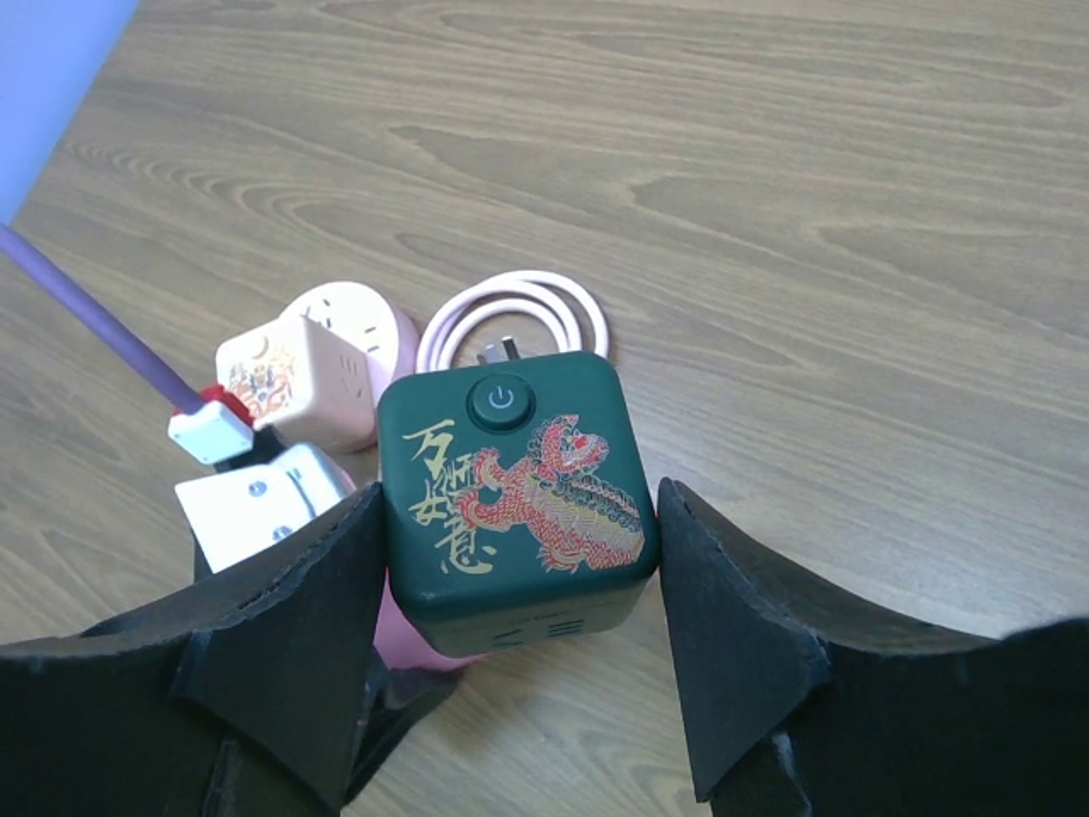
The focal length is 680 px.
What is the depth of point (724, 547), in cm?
10.3
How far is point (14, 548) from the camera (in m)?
0.483
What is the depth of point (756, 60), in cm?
38.5
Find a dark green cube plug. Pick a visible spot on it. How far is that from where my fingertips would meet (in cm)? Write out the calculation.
Where the fingertips would meet: at (524, 500), depth ≈ 14.9 cm
Dark green cube plug: at (513, 494), depth ≈ 14.1 cm
Forward = object depth - fingertip depth = 14.1 - 14.9 = -0.8 cm
Right of the fingertips ≈ -0.2 cm
Down from the fingertips ≈ -0.2 cm
Total distance = sqrt(forward^2 + right^2 + down^2) = sqrt((-0.8)^2 + (-0.2)^2 + (-0.2)^2) = 0.8 cm
